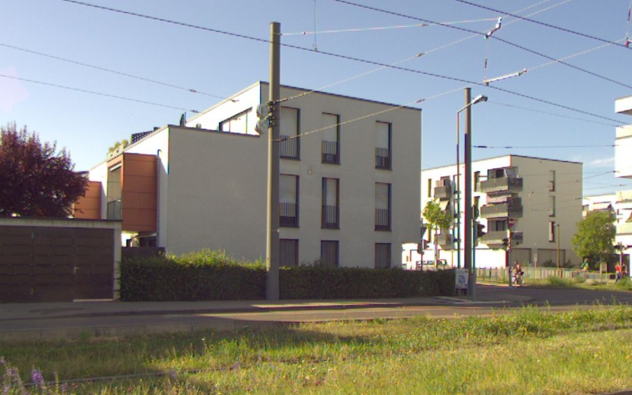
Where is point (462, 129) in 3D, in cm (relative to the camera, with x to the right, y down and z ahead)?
(742, -329, 3444)

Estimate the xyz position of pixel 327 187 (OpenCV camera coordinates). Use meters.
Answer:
(0.52, -0.48, 31.50)

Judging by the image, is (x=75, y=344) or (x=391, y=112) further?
(x=391, y=112)

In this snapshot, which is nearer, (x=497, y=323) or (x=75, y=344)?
(x=75, y=344)

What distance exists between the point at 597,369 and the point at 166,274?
55.9 feet

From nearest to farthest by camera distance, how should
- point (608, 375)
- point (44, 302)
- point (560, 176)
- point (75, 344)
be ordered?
point (608, 375)
point (75, 344)
point (44, 302)
point (560, 176)

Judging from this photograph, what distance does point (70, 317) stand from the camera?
15.0 metres

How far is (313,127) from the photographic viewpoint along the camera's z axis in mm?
30954

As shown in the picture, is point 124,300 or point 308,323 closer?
point 308,323

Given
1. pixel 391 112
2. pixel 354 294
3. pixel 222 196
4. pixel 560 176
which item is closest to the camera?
pixel 354 294

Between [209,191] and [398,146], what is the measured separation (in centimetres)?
1082

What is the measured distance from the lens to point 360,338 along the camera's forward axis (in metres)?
11.5

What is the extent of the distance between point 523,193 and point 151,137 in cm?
5830

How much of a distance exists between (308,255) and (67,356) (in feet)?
71.5

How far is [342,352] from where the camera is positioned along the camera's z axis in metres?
9.95

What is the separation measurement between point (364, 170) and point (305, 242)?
15.9 ft

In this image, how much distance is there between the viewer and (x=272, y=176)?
969 inches

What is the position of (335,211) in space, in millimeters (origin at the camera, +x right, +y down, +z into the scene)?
(873, 674, 31402)

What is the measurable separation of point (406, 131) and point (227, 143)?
33.8 ft

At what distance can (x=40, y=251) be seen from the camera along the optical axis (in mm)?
20466

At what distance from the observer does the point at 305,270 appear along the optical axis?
25578 mm

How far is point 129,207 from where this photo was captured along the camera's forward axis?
27.0 m

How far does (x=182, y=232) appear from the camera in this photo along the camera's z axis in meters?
26.9
